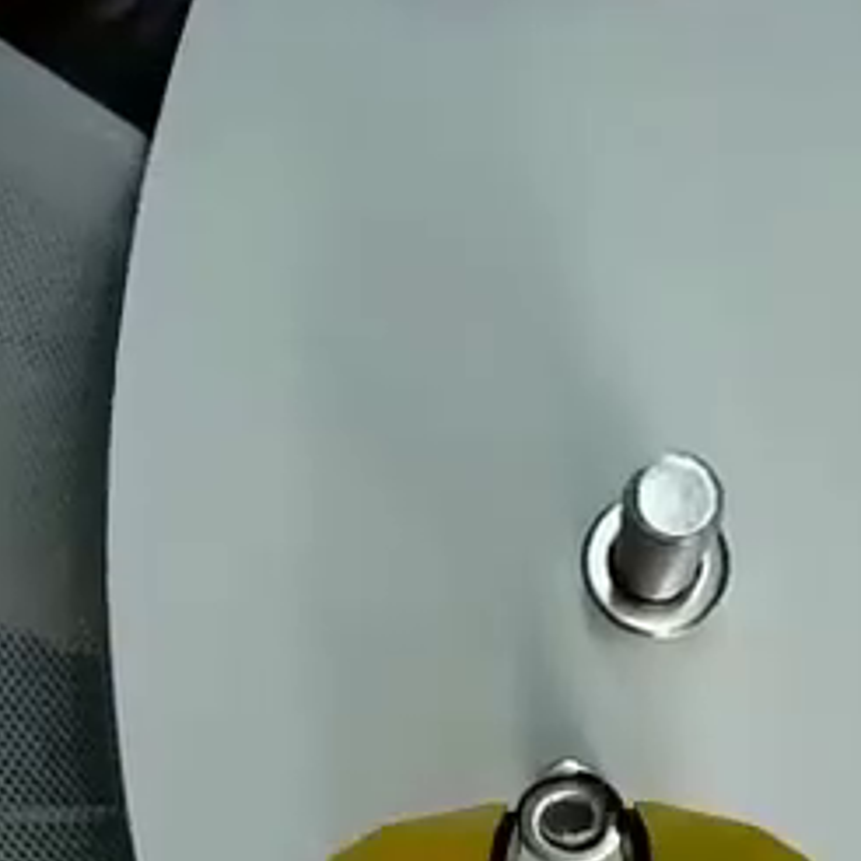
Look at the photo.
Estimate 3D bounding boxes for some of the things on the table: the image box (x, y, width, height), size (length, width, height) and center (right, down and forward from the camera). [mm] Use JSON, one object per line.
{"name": "silver metal bolt", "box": [581, 452, 147, 188], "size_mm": [35, 26, 70], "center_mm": [51, 30, 159]}

